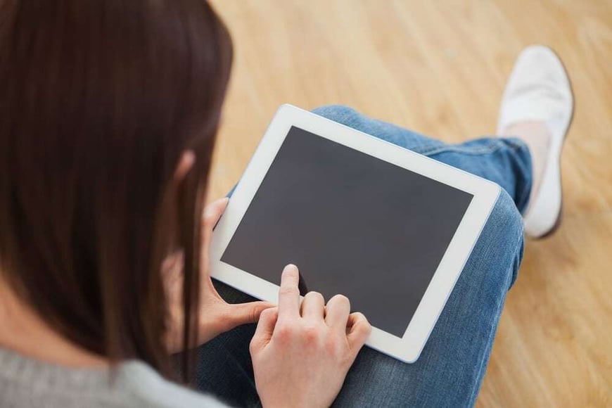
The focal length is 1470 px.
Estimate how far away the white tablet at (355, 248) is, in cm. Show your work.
Edges: (238, 180), (459, 277)
Actual size ≈ 22.6 cm
Apparent size = √((459 - 238)² + (277 - 180)²) = 241 px
Depth = focal length · actual size / apparent size = 1470 · 22.6 / 241 = 137.9 cm
